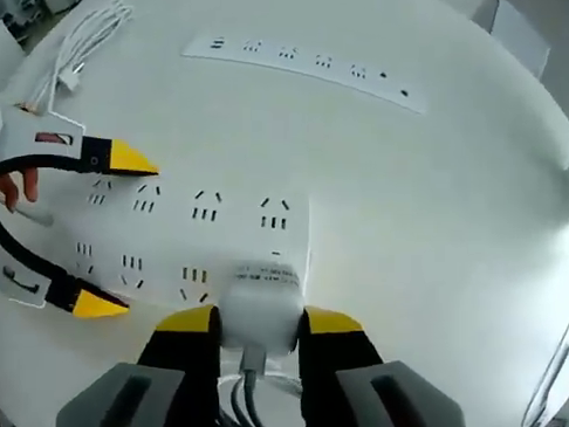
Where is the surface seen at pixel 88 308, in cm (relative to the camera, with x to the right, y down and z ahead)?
(-12.7, 6.5, 11.6)

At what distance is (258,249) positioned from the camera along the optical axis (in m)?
0.154

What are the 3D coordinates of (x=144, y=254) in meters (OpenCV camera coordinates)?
(-0.090, 0.028, 0.141)

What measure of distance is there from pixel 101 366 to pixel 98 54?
0.386 m

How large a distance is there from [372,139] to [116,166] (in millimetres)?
217

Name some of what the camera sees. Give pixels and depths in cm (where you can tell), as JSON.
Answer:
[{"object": "wide power strip", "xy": [193, 231], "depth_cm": 14.9}, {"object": "grey cable", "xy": [251, 410]}]

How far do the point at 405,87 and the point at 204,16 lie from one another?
0.287 metres

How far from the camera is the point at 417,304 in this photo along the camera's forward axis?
18.5 cm

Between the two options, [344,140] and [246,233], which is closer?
[246,233]

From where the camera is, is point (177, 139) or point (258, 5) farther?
point (258, 5)

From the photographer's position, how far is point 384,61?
0.851ft

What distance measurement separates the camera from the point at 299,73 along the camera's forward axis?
23.3cm

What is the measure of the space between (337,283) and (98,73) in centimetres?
36.2

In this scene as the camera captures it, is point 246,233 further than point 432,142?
No

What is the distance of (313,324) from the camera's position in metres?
0.092

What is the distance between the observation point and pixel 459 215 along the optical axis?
213 mm

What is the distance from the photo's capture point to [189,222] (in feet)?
0.494

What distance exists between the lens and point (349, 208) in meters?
0.199
